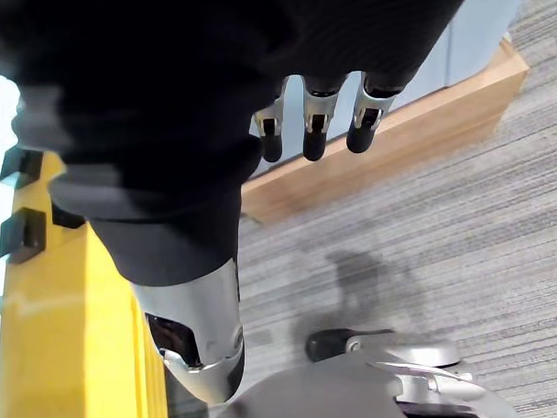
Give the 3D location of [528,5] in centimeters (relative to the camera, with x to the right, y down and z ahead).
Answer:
(50.4, -41.2, 57.8)

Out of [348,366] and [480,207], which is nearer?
[348,366]

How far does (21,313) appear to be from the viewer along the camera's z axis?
0.662m

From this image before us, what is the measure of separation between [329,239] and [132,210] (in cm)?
56.7

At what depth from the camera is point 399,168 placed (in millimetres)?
579

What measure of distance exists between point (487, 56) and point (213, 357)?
1.704 feet

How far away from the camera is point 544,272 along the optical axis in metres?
0.463

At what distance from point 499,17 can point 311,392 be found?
465mm

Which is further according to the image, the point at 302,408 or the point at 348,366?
the point at 348,366

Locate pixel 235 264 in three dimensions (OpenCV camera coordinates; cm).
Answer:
(-1.1, 1.5, 7.5)

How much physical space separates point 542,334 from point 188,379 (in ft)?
1.959

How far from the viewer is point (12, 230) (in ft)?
2.191

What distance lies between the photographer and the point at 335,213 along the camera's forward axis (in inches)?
24.01

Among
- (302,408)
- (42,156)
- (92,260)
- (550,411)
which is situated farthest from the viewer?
(42,156)

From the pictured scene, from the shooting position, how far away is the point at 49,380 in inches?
22.50

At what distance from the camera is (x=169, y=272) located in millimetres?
60

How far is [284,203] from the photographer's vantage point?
0.585 metres

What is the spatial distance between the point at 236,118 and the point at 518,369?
612 mm

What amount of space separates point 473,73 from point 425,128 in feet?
0.311

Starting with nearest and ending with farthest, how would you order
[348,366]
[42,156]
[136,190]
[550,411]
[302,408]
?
[136,190], [302,408], [348,366], [550,411], [42,156]

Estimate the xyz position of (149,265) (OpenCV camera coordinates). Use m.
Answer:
(-0.027, 0.012, 0.058)

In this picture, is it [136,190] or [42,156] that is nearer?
[136,190]

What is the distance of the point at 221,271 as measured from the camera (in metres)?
0.068
